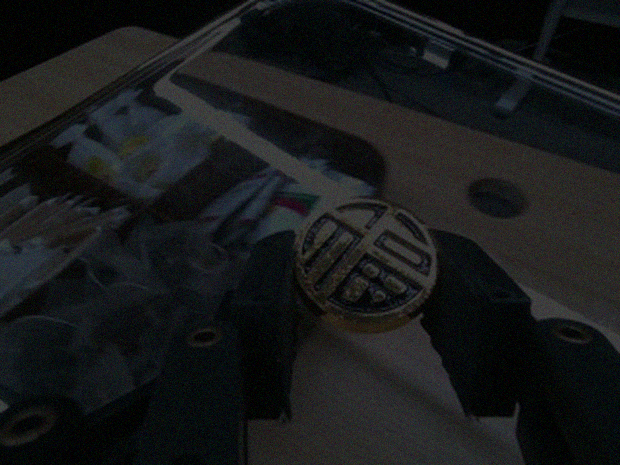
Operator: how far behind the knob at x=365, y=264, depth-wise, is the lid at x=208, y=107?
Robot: ~26.6 cm
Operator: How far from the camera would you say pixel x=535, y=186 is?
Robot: ~35.7 cm
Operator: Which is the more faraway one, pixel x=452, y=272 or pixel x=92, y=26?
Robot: pixel x=92, y=26
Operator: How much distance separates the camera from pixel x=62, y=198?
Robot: ~31.2 cm
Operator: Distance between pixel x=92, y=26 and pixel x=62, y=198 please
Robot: ~122.3 cm
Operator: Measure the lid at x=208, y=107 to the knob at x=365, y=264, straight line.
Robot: ~30.5 cm
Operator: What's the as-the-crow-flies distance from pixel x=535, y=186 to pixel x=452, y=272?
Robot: ~32.4 cm
